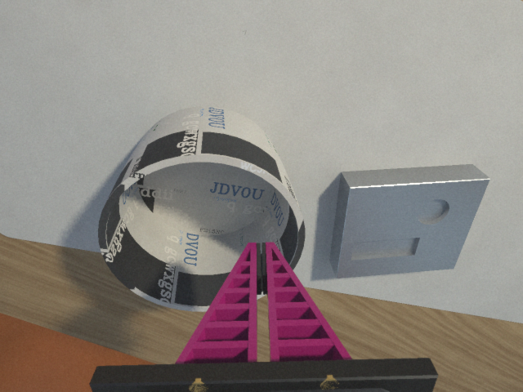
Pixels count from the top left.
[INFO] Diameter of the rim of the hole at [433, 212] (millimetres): 23
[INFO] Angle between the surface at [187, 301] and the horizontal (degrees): 89
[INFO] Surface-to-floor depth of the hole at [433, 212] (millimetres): 4
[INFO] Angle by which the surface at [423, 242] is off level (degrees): 1
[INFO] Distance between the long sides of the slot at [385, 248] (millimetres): 18
